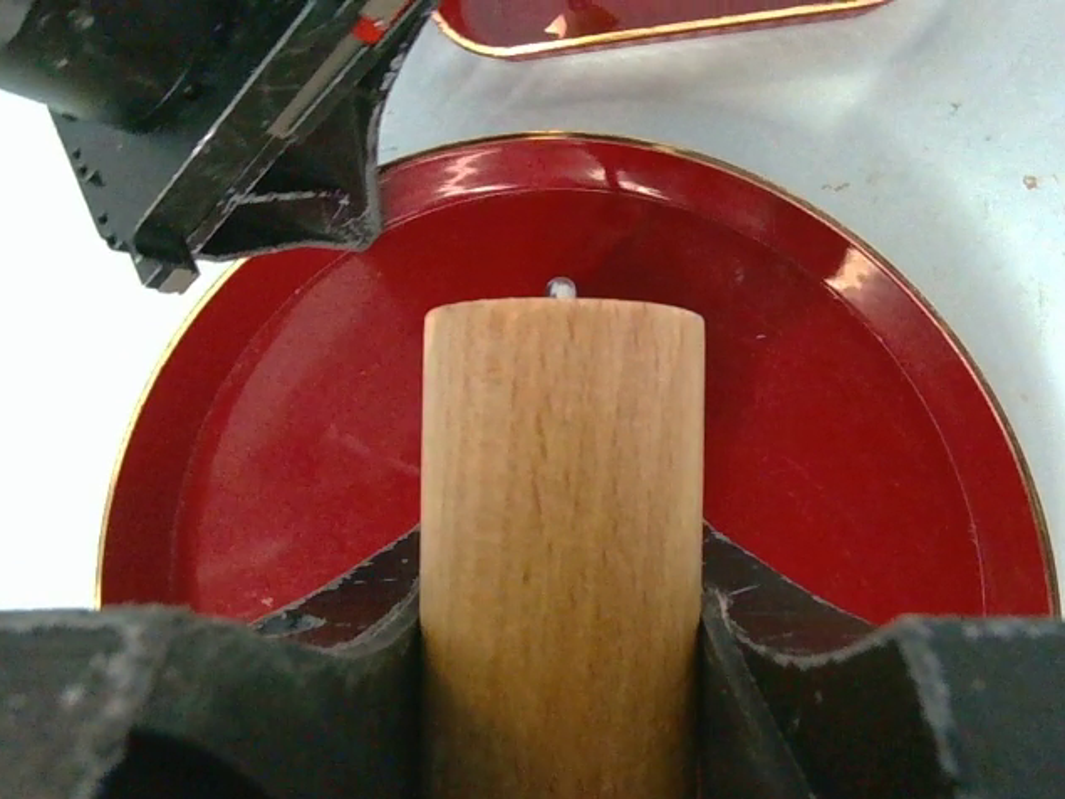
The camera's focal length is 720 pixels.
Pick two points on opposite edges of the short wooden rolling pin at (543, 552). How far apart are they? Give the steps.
True size ≈ 3.1 cm
Endpoints: (421, 550), (700, 555)
Size in pixels = √((700 - 421)² + (555 - 550)²) = 279 px
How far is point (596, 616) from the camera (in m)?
0.072
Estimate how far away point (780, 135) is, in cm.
23.5
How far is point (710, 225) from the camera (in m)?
0.234
